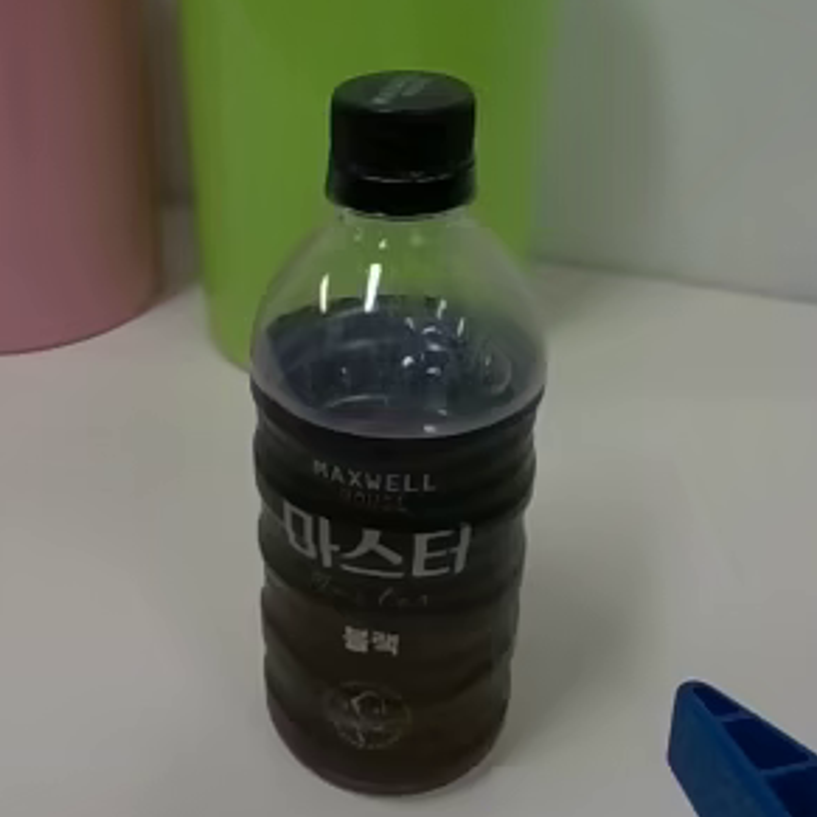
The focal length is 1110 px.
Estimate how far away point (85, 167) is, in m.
0.49
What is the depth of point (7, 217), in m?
0.48
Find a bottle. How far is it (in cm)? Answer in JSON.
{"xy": [394, 386], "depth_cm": 23.0}
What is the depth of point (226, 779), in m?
0.30
